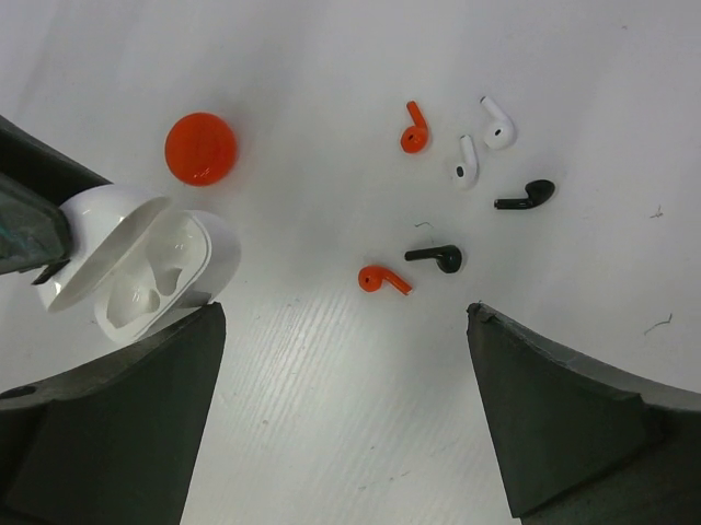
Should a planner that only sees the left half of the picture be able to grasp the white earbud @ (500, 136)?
no
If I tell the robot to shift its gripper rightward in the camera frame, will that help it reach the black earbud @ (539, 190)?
yes
